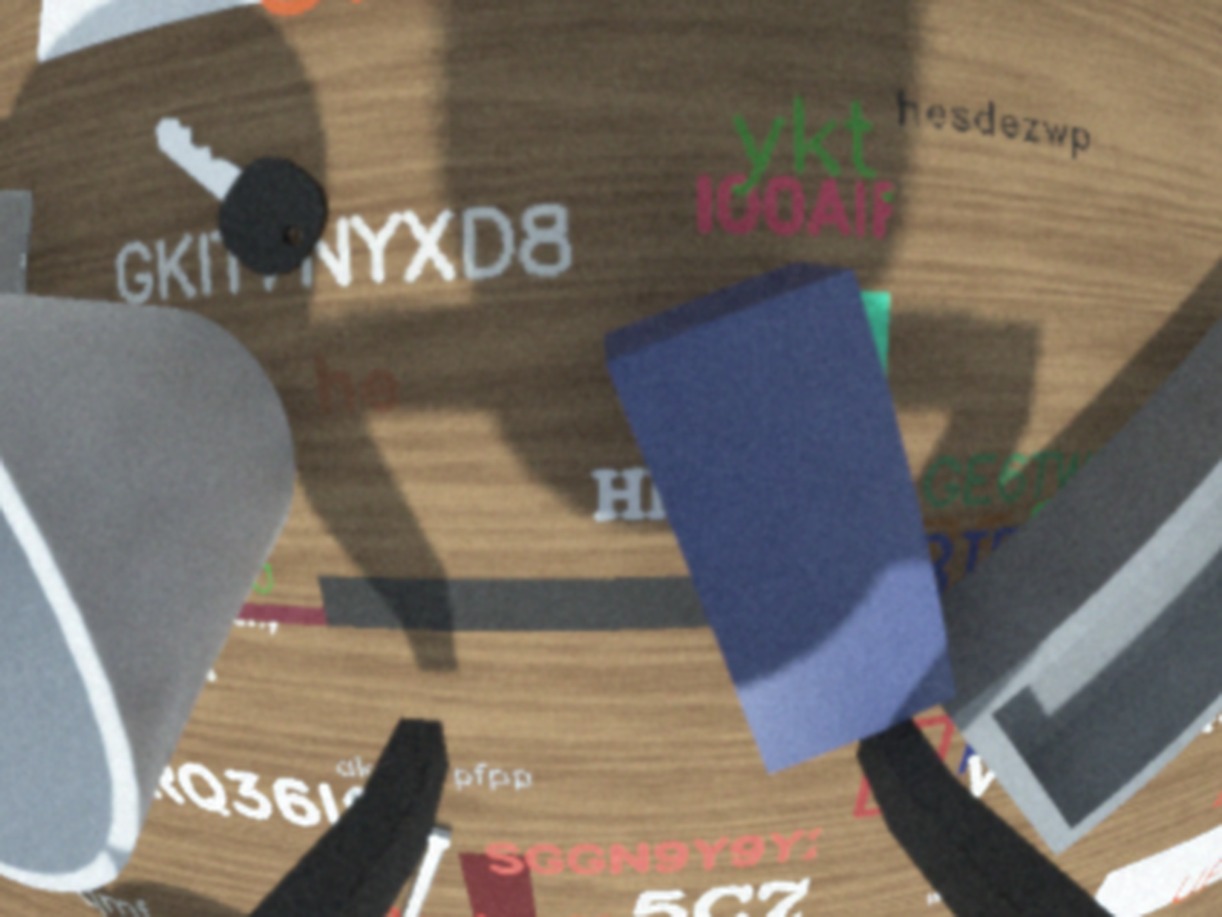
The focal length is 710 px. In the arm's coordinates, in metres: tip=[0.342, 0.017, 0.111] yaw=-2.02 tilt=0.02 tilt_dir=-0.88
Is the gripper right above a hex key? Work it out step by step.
Hex key: at (419, 892)
Where the gripper would land: (650, 690)
Error right in the image: about -0.058 m
Error up in the image: about -0.067 m
Image right, in the arm's axes = (cos(yaw), sin(yaw)) = (cos(-2.02), sin(-2.02)) = (-0.434, -0.901)
Image up, in the arm's axes = (-sin(yaw), cos(yaw)) = (0.901, -0.434)
Move = error right * image right + error up * image up = -0.058 * (-0.434, -0.901) + (-0.067) * (0.901, -0.434) = (-0.035, 0.081) m
Target = tip + move = (0.342, 0.017) + (-0.035, 0.081) = (0.307, 0.098) m
Distance to move = sqrt((-0.035)^2 + 0.081^2) = 0.088 m
Lined up (within 0.02 m)? 0.088 >= 0.02, so no
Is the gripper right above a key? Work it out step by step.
Key: at (255, 203)
Where the gripper would land: (650, 690)
Error right in the image: about -0.071 m
Error up in the image: about 0.098 m
Image right, in the arm's axes = (cos(yaw), sin(yaw)) = (cos(-2.02), sin(-2.02)) = (-0.434, -0.901)
Image up, in the arm's axes = (-sin(yaw), cos(yaw)) = (0.901, -0.434)
Move = error right * image right + error up * image up = -0.071 * (-0.434, -0.901) + 0.098 * (0.901, -0.434) = (0.119, 0.021) m
Target = tip + move = (0.342, 0.017) + (0.119, 0.021) = (0.461, 0.038) m
Distance to move = sqrt(0.119^2 + 0.021^2) = 0.121 m
Lined up (within 0.02 m)? 0.121 >= 0.02, so no
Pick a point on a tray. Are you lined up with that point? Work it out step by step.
Tray: at (1180, 607)
Where the gripper would land: (650, 690)
Error right in the image: about 0.137 m
Error up in the image: about 0.008 m
Image right, in the arm's axes = (cos(yaw), sin(yaw)) = (cos(-2.02), sin(-2.02)) = (-0.434, -0.901)
Image up, in the arm's axes = (-sin(yaw), cos(yaw)) = (0.901, -0.434)
Move = error right * image right + error up * image up = 0.137 * (-0.434, -0.901) + 0.008 * (0.901, -0.434) = (-0.052, -0.127) m
Target = tip + move = (0.342, 0.017) + (-0.052, -0.127) = (0.290, -0.110) m
Distance to move = sqrt((-0.052)^2 + (-0.127)^2) = 0.137 m
Lined up (within 0.02 m)? 0.137 >= 0.02, so no
